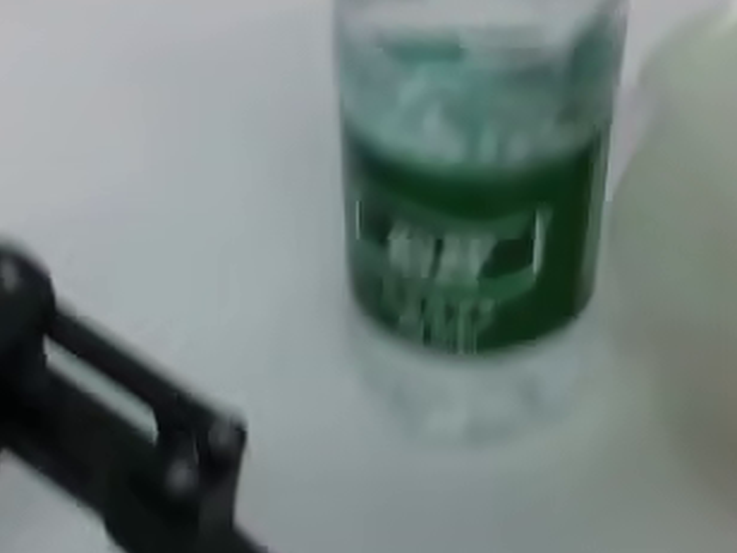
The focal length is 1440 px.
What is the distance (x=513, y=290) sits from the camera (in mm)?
312

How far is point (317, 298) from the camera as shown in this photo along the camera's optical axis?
1.264ft

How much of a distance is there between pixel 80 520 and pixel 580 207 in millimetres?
136

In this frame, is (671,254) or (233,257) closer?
(671,254)

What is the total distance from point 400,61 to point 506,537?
11.4cm

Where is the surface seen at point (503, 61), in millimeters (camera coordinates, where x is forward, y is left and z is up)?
(275, -25, 40)

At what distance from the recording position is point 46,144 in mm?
436

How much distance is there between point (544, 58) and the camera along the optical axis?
0.276m

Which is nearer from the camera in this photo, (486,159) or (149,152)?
(486,159)

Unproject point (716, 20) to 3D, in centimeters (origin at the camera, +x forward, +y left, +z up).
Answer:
(37.0, -8.7, 6.4)

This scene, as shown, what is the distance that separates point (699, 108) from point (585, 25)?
9.1cm

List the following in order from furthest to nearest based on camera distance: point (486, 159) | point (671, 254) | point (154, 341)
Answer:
point (154, 341) → point (671, 254) → point (486, 159)

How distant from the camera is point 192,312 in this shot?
1.257 ft

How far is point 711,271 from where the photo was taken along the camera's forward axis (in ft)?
1.065

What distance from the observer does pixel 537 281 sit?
0.314 meters

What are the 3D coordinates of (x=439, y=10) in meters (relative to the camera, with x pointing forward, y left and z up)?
(0.271, -0.013, 0.049)

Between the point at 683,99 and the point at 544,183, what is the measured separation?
0.075m

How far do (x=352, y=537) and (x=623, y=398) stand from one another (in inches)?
3.05

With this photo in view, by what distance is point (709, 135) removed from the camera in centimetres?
35.9

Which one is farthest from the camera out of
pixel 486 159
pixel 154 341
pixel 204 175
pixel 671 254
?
pixel 204 175

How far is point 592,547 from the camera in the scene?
12.77 inches

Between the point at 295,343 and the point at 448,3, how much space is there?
128mm
